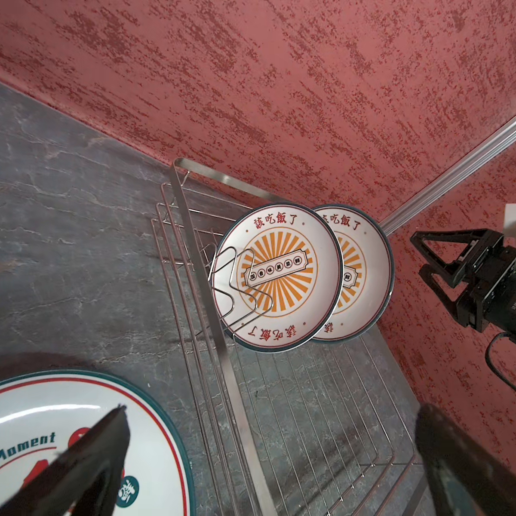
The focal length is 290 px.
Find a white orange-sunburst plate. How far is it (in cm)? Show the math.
Location: (363, 241)
Edge pixels: (354, 207), (354, 337)
Span in the image = 337 - 207 = 130 px
True span: about 17.7 cm
Depth = focal length * true span / span in the image = 290 * 17.7 / 130 = 39.5 cm
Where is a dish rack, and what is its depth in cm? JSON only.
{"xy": [308, 445], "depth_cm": 38.7}
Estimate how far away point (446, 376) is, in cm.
69.2
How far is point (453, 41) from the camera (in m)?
0.495
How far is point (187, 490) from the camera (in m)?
0.237
